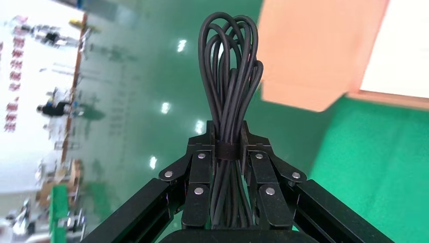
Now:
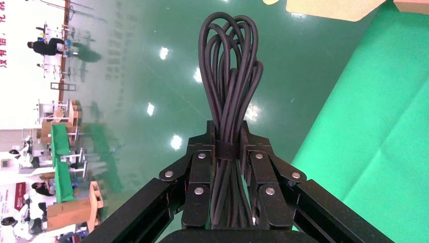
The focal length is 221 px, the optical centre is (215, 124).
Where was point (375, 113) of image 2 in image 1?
[353, 189]
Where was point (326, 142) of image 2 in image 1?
hidden
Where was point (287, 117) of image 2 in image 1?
hidden
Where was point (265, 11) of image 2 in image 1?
hidden
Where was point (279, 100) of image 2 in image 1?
hidden
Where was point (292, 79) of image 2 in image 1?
[276, 153]
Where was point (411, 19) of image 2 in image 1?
[365, 108]
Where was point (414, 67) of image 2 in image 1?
[377, 148]
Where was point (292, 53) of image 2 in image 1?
[273, 130]
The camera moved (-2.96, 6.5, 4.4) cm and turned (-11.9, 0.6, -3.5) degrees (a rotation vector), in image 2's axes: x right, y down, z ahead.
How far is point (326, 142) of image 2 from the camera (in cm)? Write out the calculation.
In image 1: hidden, so can't triangulate
Depth by eye ~ 41.8 cm
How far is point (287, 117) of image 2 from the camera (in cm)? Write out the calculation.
In image 1: hidden, so can't triangulate
Depth by eye ~ 47.7 cm
